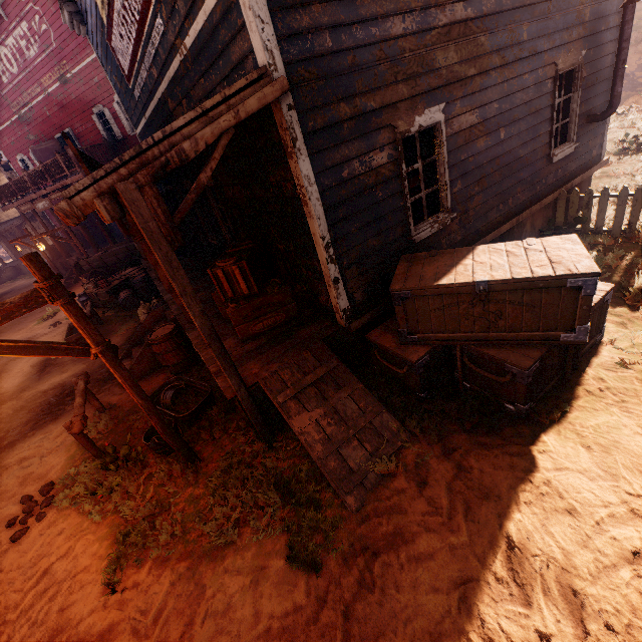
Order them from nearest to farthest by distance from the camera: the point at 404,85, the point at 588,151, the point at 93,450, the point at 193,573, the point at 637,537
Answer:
the point at 637,537
the point at 193,573
the point at 404,85
the point at 93,450
the point at 588,151

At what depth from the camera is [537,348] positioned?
3.69m

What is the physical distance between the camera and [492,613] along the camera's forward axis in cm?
248

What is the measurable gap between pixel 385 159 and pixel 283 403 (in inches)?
139

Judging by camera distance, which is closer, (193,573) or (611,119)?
(193,573)

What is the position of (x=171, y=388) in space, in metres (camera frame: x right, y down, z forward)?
(-2.78, 1.26, 5.95)

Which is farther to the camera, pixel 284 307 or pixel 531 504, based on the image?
pixel 284 307

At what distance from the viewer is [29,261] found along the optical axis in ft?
10.1

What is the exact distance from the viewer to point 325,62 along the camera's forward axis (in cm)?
355

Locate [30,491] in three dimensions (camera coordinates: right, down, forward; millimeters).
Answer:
(-4806, 2814, 5312)

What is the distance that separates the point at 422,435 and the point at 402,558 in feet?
4.14

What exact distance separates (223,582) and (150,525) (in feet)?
4.63

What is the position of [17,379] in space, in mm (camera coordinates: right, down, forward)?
(-8774, 1697, 9281)

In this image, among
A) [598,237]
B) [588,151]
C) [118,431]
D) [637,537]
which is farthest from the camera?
[588,151]

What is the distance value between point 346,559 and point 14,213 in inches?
1399

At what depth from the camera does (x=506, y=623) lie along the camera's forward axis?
2.43 metres

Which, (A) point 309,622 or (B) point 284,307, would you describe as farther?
(B) point 284,307

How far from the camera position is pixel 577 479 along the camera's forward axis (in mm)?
3043

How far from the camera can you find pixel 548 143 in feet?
20.8

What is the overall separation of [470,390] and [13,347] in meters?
5.37

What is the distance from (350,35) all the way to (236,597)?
609 centimetres

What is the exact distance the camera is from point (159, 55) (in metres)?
5.55

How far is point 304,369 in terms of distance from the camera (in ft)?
14.6
